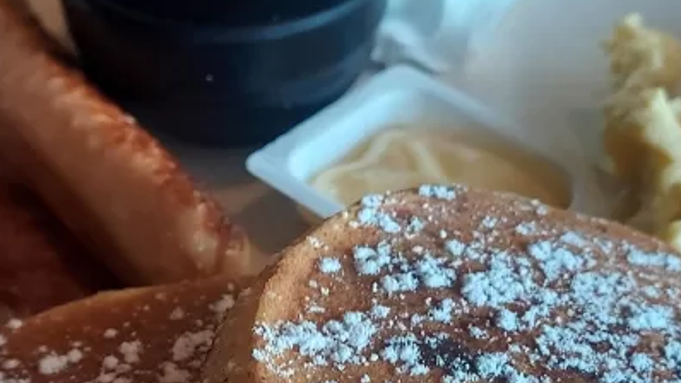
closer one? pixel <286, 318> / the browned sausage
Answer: pixel <286, 318>
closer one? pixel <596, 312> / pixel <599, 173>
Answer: pixel <596, 312>
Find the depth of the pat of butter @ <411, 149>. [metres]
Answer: 0.343 meters
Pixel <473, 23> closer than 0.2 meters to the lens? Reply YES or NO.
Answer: NO
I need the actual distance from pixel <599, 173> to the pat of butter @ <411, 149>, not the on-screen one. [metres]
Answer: 0.033 meters
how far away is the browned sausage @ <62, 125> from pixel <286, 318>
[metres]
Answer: 0.086 meters
